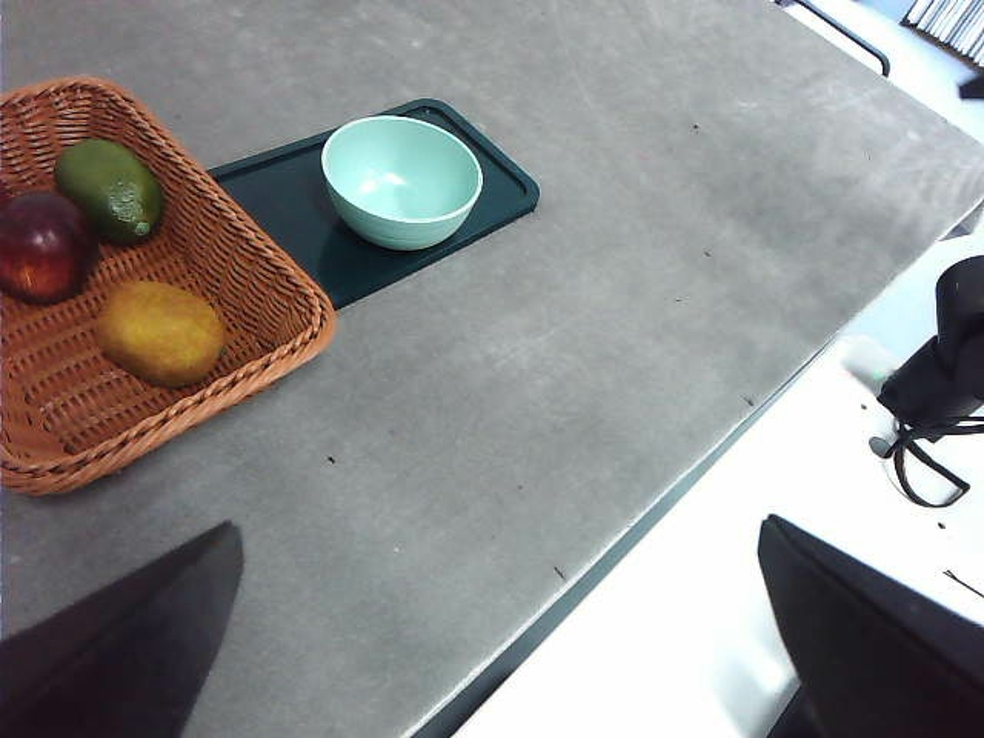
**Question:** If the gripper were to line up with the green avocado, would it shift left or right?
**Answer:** left

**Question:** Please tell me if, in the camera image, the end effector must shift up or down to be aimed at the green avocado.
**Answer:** up

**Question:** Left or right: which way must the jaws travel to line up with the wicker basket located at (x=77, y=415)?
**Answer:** left

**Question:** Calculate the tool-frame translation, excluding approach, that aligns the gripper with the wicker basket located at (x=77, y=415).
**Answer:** left: 25.1 cm / down: 9.8 cm

